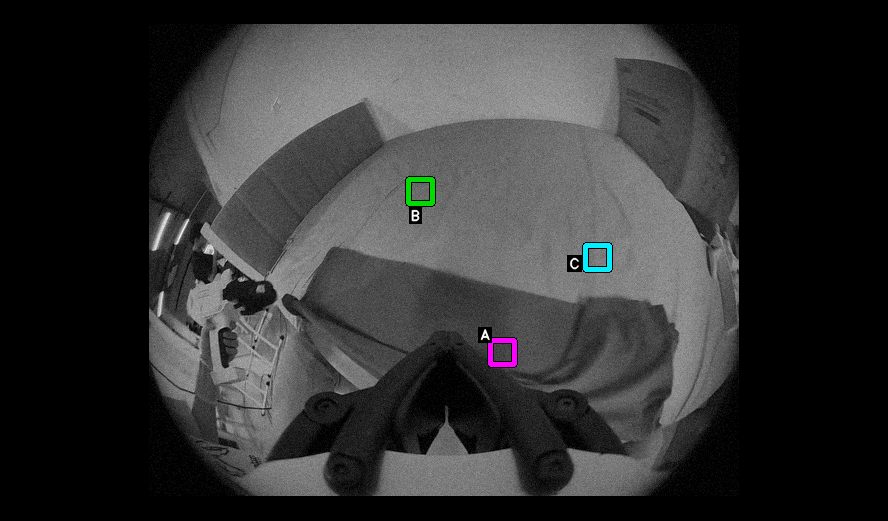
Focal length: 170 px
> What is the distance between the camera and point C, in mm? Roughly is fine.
199 mm.
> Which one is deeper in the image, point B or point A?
Point B.
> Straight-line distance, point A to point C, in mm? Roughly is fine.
202 mm.
